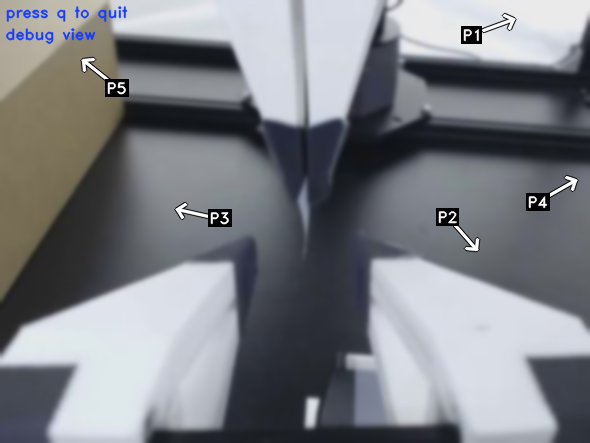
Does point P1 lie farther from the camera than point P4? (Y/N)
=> Y
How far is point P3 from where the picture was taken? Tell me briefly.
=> Along the camera's viewing axis, point P3 is 49.9 centimetres out.
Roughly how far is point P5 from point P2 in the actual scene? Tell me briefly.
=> The distance separating point P5 and point P2 is roughly 36.6 centimetres.
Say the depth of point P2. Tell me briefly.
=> Point P2 sits 47.7 centimetres from the camera.
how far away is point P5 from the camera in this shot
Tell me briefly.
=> The camera is separated from point P5 by 50.2 centimetres.
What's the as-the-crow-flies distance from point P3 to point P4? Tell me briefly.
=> The distance from point P3 to point P4 is 37.5 centimetres.
